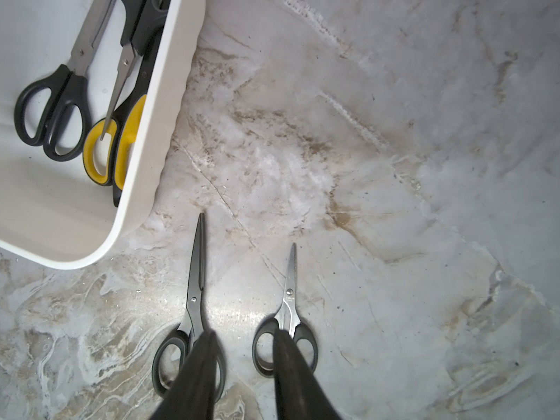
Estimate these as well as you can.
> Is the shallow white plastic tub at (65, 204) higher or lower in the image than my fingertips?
Higher.
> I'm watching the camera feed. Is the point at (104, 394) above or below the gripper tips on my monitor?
Below.
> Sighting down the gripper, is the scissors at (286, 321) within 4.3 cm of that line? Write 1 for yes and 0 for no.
0
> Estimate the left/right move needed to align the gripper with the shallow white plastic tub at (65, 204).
17.9 cm left.
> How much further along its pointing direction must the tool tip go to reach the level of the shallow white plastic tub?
14.4 cm.
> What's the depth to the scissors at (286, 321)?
21.6 cm.
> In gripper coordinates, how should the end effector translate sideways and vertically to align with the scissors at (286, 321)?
3.6 cm right; 9.4 cm down.
